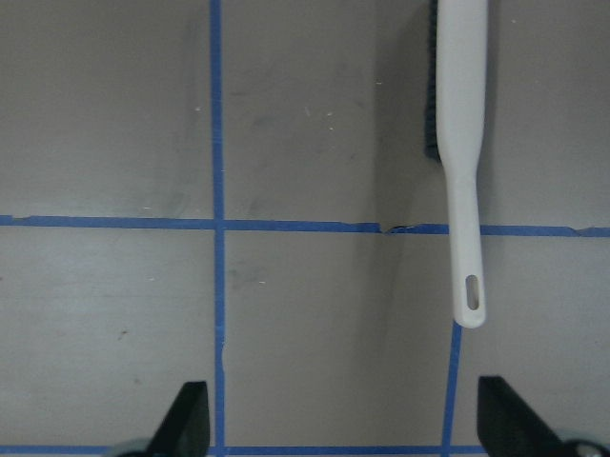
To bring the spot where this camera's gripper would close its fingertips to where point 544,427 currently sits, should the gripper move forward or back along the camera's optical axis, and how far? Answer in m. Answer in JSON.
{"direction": "back", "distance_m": 0.049}

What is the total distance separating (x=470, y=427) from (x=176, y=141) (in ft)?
1.366

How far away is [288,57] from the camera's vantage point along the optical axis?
0.392 meters

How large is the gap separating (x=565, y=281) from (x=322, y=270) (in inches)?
9.63

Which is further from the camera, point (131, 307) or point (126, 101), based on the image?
point (131, 307)

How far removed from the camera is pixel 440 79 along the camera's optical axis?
1.173 ft

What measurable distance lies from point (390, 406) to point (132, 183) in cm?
33.9

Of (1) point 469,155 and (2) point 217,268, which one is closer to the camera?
(1) point 469,155

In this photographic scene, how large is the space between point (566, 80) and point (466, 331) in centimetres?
25.7

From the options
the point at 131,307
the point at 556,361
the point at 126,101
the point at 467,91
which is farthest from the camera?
the point at 556,361

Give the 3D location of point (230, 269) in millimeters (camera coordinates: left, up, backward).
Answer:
(73, -38, -425)

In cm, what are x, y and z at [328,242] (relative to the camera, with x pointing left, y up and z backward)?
(-2.1, -1.2, -42.4)

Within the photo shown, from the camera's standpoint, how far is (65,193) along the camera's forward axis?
0.404 m

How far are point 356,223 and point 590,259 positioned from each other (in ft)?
0.780

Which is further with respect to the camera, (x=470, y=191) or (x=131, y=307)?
(x=131, y=307)

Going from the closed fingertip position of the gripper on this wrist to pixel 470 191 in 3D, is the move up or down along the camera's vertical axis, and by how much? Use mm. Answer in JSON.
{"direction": "up", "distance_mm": 89}

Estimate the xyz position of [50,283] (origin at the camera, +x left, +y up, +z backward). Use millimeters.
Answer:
(243, -50, -419)

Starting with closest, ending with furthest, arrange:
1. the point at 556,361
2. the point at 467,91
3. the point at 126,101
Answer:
1. the point at 467,91
2. the point at 126,101
3. the point at 556,361

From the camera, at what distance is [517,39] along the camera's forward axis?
396mm

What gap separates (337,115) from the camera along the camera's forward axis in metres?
0.403

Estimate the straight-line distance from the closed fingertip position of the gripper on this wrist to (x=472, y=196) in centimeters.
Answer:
25.1

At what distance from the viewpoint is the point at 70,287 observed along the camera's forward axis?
16.55 inches

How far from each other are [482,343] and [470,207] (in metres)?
0.169

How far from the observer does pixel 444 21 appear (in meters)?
0.346

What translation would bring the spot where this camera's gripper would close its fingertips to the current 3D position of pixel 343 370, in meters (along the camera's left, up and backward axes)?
(-0.026, -0.085, -0.289)

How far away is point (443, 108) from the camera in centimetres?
35.9

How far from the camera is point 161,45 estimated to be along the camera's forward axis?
1.263 feet
